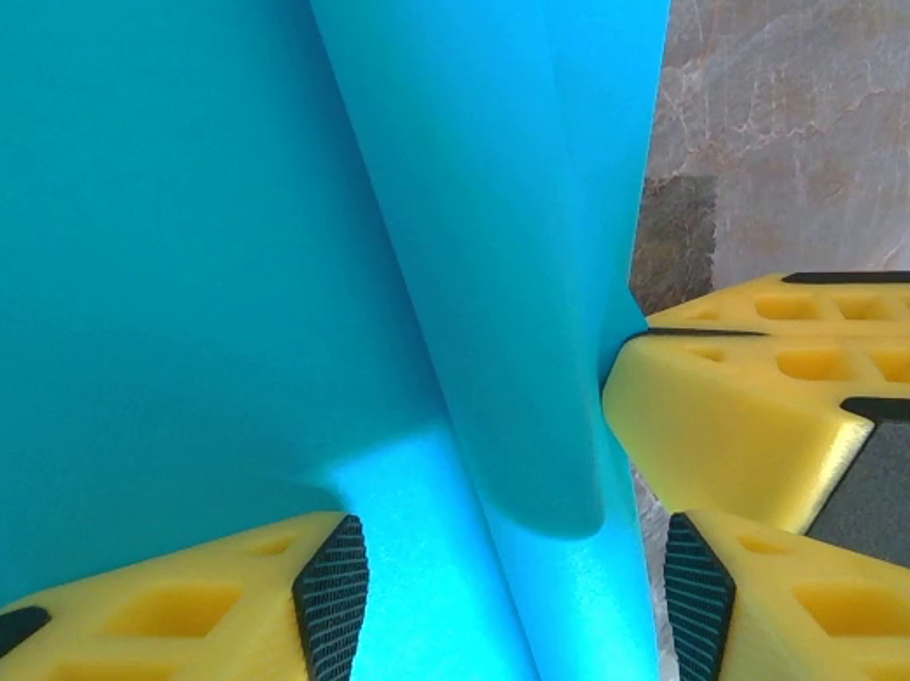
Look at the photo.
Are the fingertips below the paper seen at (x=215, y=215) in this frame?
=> Yes.
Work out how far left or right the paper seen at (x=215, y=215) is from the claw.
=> 3.0 centimeters to the left to line up with the paper seen at (x=215, y=215).
